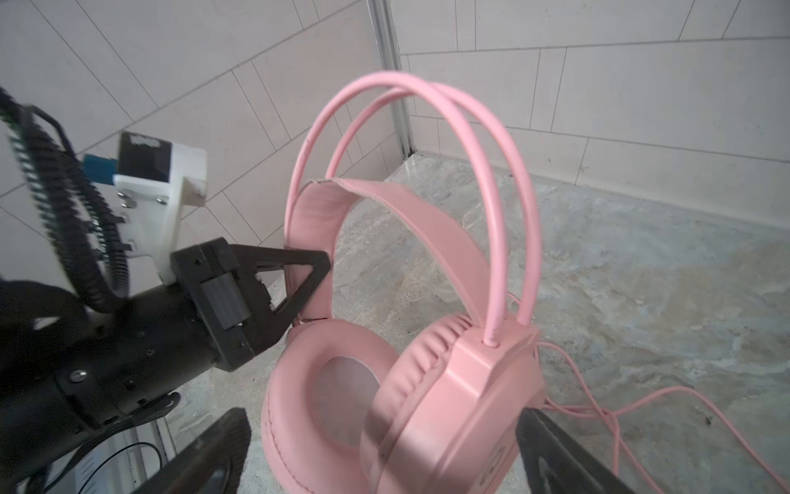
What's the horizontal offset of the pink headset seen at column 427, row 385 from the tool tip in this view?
right 19 millimetres

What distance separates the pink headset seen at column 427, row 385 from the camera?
roughly 106 millimetres

